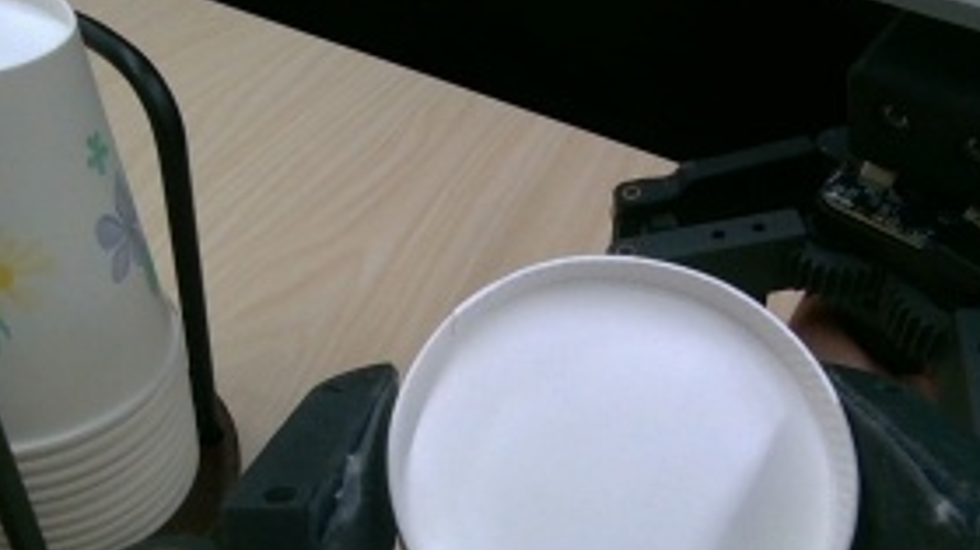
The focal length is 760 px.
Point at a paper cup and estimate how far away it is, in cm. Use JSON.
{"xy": [621, 460], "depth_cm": 8.6}
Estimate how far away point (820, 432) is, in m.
0.088
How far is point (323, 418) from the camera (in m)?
0.086
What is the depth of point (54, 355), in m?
0.157
